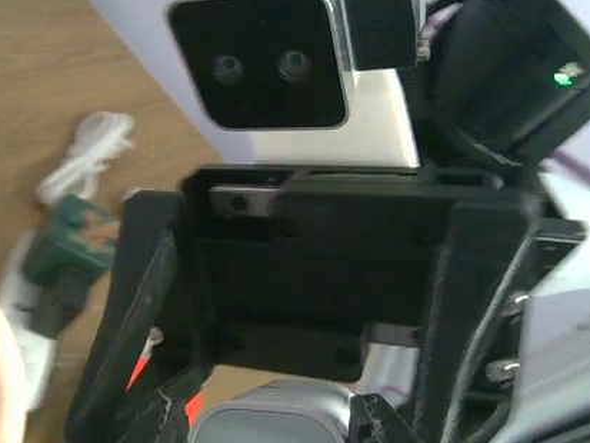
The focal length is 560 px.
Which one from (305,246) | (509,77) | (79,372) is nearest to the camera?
(305,246)

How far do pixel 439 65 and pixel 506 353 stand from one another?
0.11 m

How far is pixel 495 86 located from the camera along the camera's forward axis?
0.677ft

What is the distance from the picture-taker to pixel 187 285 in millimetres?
172

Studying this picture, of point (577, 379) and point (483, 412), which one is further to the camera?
point (577, 379)

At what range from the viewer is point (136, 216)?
164 mm

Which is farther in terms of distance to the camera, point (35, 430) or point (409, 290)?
point (35, 430)

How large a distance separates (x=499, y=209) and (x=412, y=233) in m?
0.03

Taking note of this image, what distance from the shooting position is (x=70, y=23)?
2.439 ft

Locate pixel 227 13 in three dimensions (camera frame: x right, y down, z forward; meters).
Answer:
(-0.016, -0.048, 0.129)

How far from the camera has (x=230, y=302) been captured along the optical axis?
188mm

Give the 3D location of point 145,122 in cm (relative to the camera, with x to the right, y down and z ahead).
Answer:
(-19.8, -13.1, 73.1)

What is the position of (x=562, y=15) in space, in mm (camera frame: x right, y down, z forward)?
(89, -69, 192)

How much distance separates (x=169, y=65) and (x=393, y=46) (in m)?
0.78

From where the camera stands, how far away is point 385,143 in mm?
167

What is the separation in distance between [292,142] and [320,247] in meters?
0.03

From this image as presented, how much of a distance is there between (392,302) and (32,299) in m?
0.35

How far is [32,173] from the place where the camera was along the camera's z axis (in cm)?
54.1

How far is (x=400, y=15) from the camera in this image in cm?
13.3

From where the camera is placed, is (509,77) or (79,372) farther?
(79,372)

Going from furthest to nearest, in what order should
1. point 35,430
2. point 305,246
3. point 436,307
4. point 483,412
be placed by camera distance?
point 35,430, point 305,246, point 483,412, point 436,307

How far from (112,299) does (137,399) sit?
30 millimetres

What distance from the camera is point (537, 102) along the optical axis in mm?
206
